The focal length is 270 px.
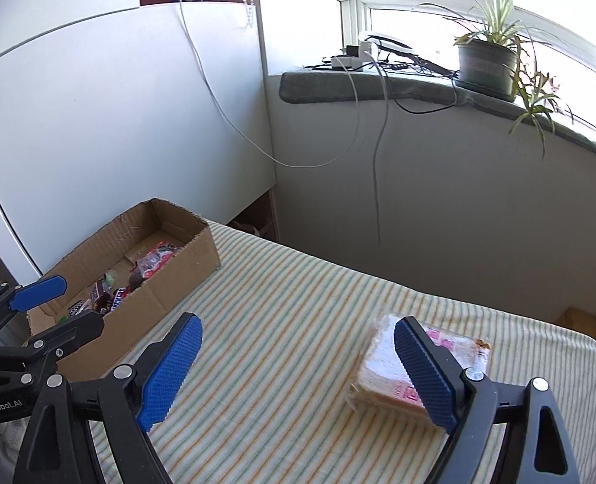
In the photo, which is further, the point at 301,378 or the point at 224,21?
the point at 224,21

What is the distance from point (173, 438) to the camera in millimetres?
165

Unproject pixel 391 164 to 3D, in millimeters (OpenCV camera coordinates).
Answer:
(204, -169, 537)

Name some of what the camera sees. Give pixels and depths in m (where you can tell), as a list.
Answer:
- padded sill (376,90): 0.462 m
- clear-wrapped sandwich-bread pack (385,375)
- potted plant (487,61): 0.323 m
- striped cloth (294,318): 0.265 m
- large white panel (100,145): 0.307 m

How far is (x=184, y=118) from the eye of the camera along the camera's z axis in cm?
43.3

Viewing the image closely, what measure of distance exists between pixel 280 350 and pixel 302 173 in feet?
1.742

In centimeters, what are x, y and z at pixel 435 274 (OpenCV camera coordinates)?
(35.5, 8.2, 62.2)

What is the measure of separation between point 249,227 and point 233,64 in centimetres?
46.9

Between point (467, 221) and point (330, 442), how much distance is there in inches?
20.82

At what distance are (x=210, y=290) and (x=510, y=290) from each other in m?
0.688

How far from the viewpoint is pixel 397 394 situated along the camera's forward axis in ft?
0.523

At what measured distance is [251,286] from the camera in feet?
0.992

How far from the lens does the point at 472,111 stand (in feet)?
1.256

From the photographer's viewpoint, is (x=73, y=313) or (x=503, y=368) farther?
(x=73, y=313)

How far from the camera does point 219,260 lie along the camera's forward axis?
0.330 metres

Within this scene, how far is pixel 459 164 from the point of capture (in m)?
0.454

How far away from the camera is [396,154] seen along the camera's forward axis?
1.707 ft

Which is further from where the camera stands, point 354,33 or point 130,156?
point 354,33
